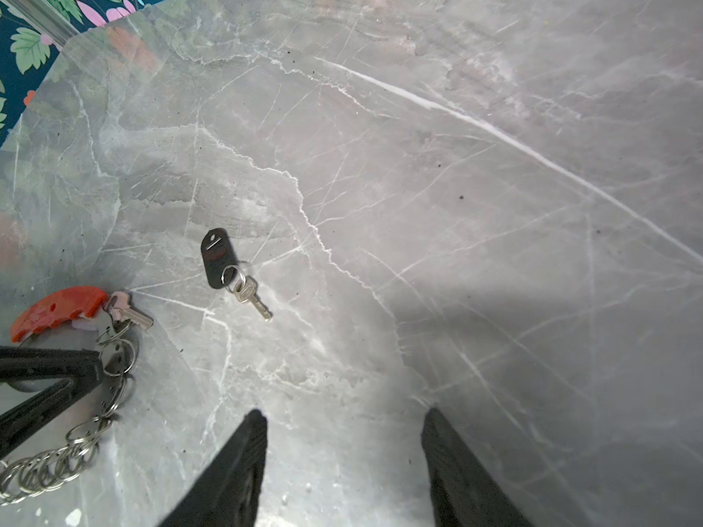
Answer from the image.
Operator: Should a hand pushing the small silver key at (x=247, y=290) toward the gripper rest on its left side, camera's view?
Robot: yes
Operator: Is the black tag at (x=217, y=251)'s pixel x-coordinate greater than half the image width?
Robot: no
